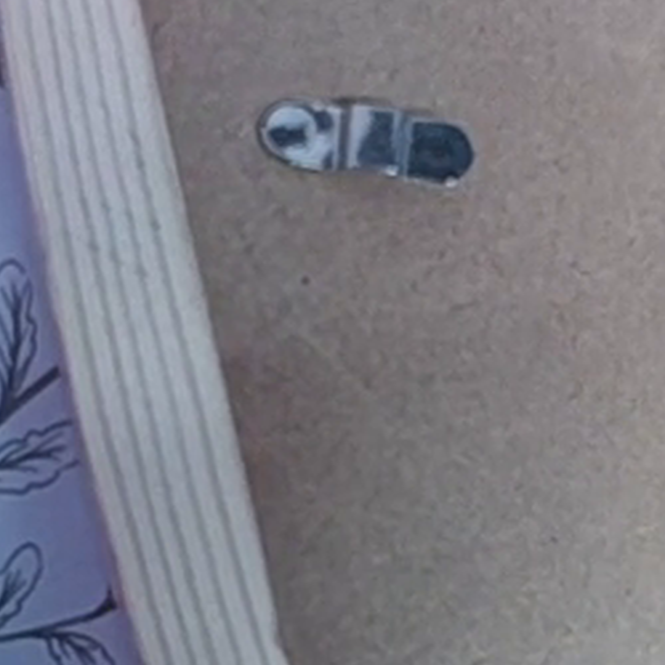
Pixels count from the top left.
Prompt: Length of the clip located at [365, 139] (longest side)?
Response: 0.026 m

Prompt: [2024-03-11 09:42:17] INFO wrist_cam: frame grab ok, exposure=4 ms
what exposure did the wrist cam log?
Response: The wrist cam logged an exposure of 4 ms.

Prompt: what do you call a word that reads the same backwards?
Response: A palindrome

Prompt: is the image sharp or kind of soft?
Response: It's fairly soft and grainy, with fine detail smeared.

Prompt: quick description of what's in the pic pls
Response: A small shiny metal piece sits on a plain brown surface, with a pale grooved strip and a purple leaf-patterned area along the left side.

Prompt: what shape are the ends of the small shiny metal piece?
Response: Both ends are rounded.

